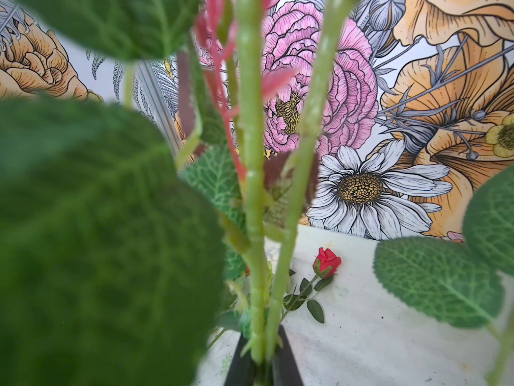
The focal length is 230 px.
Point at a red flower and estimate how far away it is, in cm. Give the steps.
Pixel: (326, 263)
Edges: (317, 275), (332, 252)
Size in the image = sqrt((332 - 317)^2 + (275 - 252)^2) = 27 px
Real size ≈ 5.8 cm
Distance = focal length * real size / size in the image = 230 * 5.8 / 27 = 49.4 cm
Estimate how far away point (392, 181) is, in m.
0.50
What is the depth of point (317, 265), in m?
0.51
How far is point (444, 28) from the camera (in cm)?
34.4
